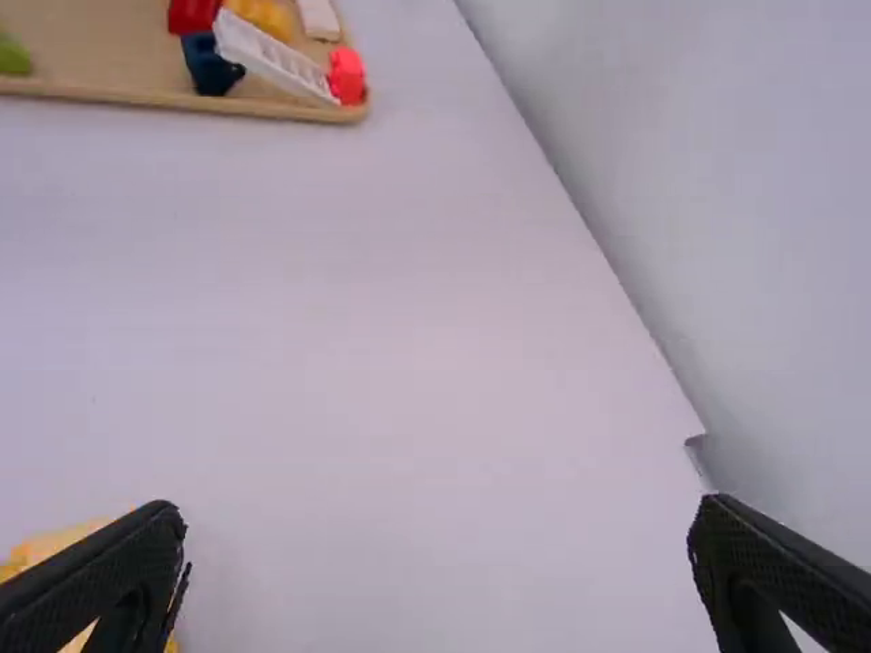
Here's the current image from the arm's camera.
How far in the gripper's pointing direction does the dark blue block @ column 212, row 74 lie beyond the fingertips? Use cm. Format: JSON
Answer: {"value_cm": 35.8}
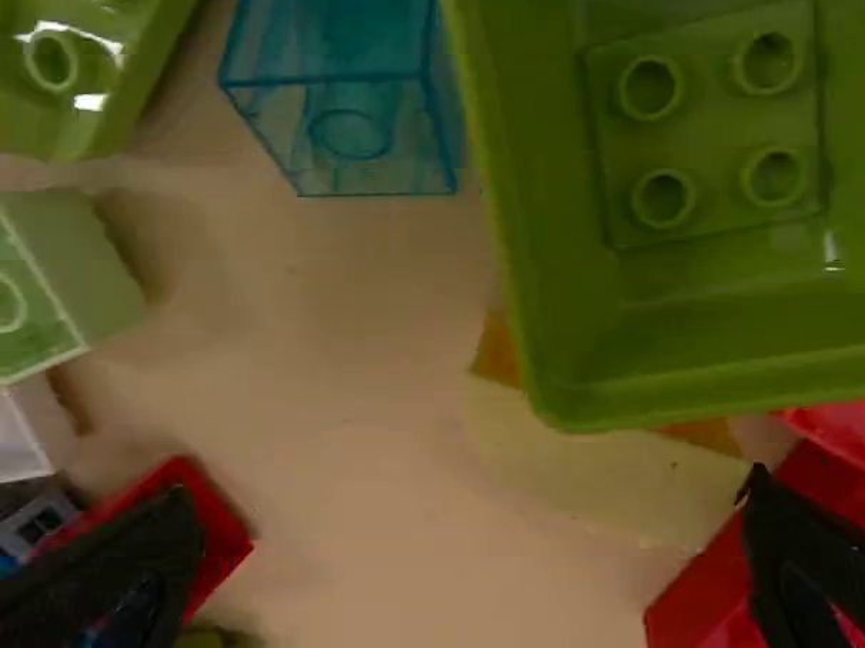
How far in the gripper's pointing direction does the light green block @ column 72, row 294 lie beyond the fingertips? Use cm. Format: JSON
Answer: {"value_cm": 2.8}
